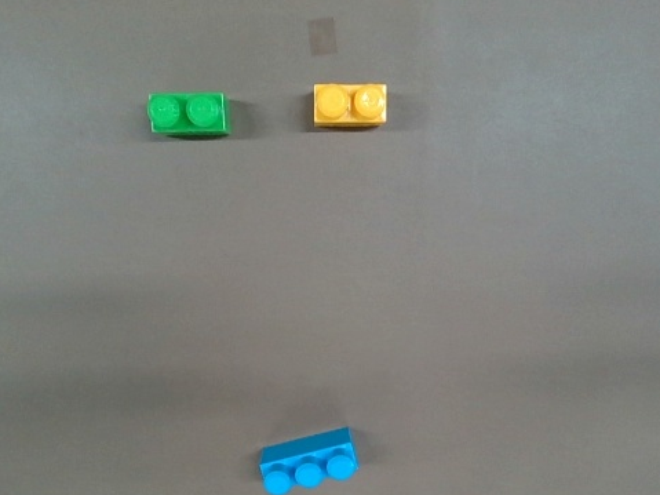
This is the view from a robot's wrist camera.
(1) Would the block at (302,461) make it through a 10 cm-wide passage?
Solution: Yes.
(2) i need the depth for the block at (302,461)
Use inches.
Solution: 20.6
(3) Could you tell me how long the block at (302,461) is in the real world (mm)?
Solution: 93
